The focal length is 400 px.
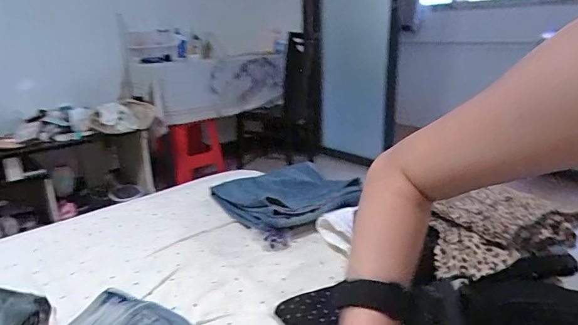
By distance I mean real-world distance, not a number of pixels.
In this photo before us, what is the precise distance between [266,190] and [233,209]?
110mm

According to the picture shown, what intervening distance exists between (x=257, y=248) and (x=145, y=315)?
309 millimetres

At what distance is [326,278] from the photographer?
756 millimetres

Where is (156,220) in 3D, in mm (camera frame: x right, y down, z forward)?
(-330, 144, 1004)

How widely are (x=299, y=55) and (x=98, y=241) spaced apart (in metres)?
2.204

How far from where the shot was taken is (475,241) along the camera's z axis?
1.996 ft

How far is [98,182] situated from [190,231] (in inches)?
71.47

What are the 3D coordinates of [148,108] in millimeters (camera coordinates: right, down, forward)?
(-838, -323, 2401)

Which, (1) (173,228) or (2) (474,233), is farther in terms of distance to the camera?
(1) (173,228)

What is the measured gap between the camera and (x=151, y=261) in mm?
835

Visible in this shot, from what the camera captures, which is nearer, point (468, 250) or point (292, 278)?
point (468, 250)

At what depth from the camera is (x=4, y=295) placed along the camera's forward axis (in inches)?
27.61

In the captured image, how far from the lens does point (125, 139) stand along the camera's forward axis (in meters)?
2.360

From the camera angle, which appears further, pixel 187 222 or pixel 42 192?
pixel 42 192

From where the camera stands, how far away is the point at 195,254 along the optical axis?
0.842 metres

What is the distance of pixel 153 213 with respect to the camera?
41.32 inches

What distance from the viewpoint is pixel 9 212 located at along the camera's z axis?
2047mm

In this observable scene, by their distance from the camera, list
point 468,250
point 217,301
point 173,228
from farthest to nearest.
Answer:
point 173,228, point 217,301, point 468,250

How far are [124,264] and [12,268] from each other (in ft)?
0.703

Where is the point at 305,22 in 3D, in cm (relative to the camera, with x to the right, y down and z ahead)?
(10.8, -90.9, 261.6)

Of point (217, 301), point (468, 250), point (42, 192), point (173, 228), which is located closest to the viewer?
point (468, 250)

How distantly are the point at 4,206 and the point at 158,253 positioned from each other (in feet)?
5.329

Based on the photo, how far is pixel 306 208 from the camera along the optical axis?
3.122ft
